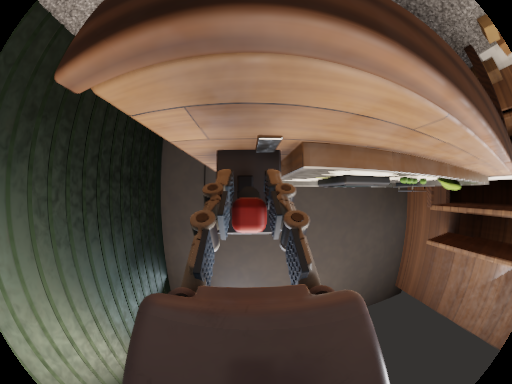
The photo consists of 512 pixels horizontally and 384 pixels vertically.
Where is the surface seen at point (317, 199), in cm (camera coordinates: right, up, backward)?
(59.2, -7.2, -162.0)

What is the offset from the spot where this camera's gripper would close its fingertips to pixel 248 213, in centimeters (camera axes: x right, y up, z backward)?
(0.0, -1.6, 0.9)

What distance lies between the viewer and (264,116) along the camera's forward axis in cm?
14.2

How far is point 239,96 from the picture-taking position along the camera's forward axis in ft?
0.352

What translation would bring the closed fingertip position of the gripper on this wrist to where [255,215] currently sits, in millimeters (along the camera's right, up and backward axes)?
(5, -18, 9)

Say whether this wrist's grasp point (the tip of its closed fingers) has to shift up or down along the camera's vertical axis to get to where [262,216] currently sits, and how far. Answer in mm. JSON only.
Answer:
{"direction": "down", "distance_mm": 19}

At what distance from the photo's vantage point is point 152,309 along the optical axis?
37 mm

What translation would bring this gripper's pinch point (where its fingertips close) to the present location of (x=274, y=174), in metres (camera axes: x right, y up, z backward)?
(0.020, 0.014, 0.000)

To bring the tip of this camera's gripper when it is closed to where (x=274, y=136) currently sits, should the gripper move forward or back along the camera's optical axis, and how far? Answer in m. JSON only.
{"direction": "forward", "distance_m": 0.054}

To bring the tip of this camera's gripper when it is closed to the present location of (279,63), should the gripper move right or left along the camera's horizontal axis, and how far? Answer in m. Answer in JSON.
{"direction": "right", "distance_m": 0.017}

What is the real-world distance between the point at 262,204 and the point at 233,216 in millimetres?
24

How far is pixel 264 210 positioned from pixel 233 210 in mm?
24

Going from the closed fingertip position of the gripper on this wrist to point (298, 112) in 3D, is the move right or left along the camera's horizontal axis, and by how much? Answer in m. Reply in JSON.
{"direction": "right", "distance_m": 0.040}

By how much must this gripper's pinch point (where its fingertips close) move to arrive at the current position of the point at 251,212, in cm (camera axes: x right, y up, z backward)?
(0.2, -1.6, 0.9)

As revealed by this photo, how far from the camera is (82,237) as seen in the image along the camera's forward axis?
565 mm

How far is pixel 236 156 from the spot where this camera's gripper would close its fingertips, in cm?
13.5

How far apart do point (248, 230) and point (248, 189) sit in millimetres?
38

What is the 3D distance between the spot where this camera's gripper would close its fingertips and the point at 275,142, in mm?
95

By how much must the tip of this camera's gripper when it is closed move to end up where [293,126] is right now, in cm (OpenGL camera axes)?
(4.3, 6.5, -2.5)

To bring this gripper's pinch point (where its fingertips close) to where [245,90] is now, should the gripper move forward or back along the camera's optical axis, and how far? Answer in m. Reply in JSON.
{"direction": "back", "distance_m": 0.040}
